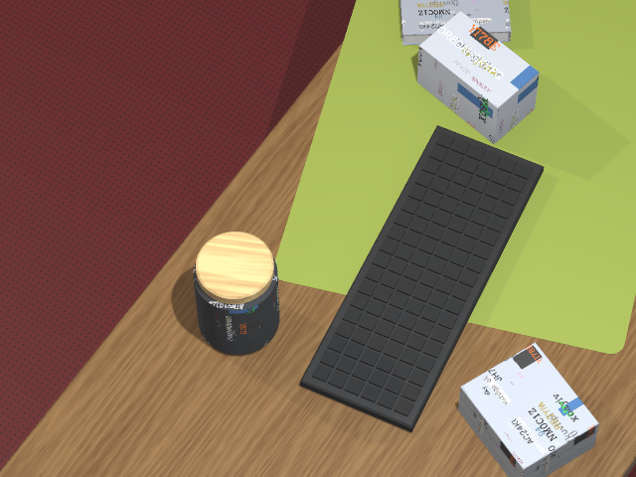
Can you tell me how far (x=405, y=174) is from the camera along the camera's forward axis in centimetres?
266.3

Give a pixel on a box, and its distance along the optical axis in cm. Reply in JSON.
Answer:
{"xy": [477, 77], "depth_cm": 263.8}

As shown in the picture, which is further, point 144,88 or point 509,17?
point 144,88

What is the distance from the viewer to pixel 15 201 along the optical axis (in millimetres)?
3669

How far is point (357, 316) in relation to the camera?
2.552m

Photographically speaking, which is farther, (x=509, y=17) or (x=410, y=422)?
(x=509, y=17)

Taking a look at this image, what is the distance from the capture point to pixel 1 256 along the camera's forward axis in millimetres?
3619

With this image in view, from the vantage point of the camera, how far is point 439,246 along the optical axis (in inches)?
102.16

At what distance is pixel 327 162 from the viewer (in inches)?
105.18

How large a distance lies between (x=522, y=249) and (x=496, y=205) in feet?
0.190

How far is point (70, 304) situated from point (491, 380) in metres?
1.239

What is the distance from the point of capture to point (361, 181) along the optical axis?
2659mm

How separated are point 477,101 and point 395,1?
20.7 centimetres

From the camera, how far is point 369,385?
8.234 ft

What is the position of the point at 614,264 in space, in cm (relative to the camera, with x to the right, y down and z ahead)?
(32.4, 2.9, 260.1)

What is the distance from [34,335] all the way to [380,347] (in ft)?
3.703

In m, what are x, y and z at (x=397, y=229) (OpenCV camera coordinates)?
(0.088, -0.010, 2.607)

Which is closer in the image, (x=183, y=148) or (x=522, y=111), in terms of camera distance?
(x=522, y=111)
